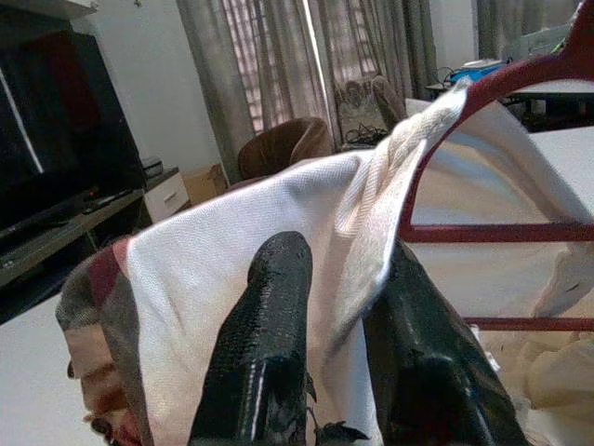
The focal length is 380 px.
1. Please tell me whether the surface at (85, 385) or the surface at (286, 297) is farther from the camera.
surface at (85, 385)
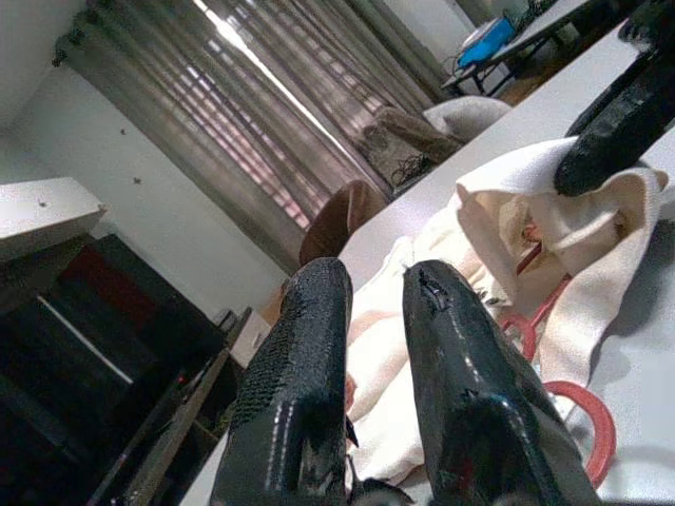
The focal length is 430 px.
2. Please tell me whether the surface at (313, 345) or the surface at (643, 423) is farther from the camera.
surface at (643, 423)
